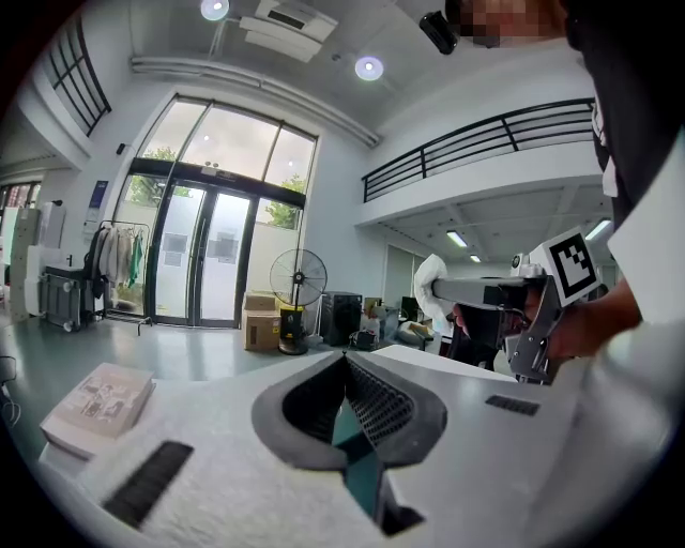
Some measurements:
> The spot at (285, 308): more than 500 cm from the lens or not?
No.
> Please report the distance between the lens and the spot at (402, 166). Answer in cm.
Approximately 295.0 cm.
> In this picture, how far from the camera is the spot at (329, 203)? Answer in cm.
It's about 337.4 cm away.
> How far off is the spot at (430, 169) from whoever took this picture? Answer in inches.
Somewhere near 95.3 in.
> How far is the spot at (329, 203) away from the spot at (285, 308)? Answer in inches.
Somewhere around 92.9 in.
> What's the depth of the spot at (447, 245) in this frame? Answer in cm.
506.6 cm.
